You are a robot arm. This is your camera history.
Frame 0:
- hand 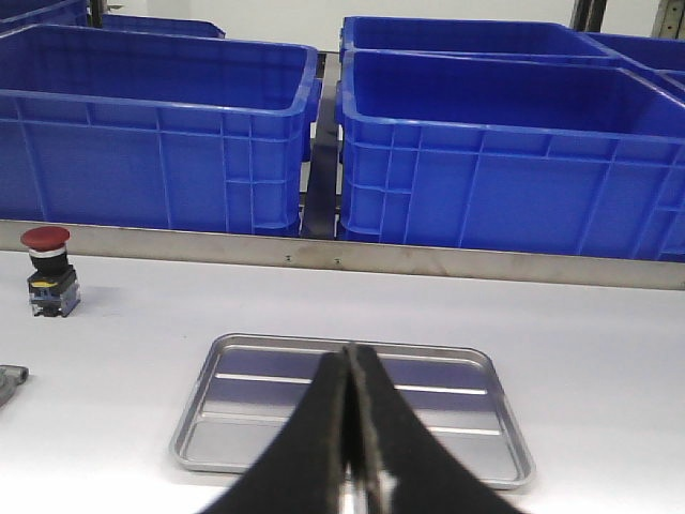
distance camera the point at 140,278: roughly 20.4 inches
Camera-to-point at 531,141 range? roughly 19.7 inches
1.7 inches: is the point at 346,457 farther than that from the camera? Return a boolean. true
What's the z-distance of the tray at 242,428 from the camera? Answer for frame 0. roughly 13.9 inches
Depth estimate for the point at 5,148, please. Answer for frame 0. roughly 20.4 inches
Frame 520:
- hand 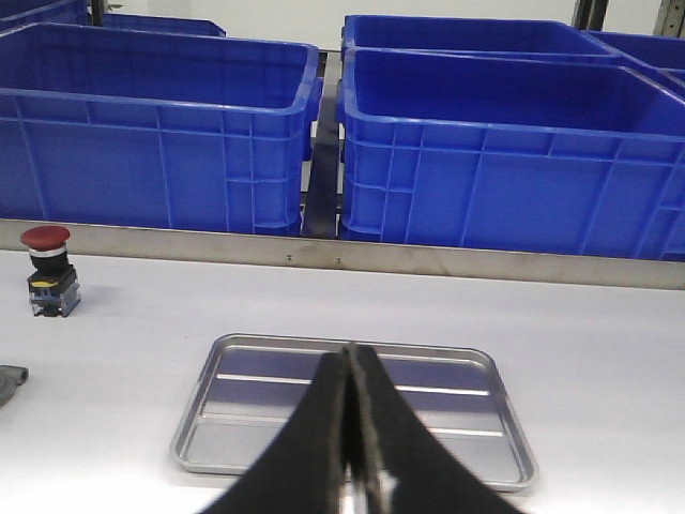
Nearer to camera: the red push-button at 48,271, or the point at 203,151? the red push-button at 48,271
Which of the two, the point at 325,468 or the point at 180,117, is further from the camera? the point at 180,117
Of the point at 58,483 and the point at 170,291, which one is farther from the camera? the point at 170,291
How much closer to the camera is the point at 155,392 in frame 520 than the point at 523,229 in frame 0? 6.5 inches
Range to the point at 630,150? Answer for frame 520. roughly 19.5 inches
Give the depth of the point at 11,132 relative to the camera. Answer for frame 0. roughly 20.0 inches
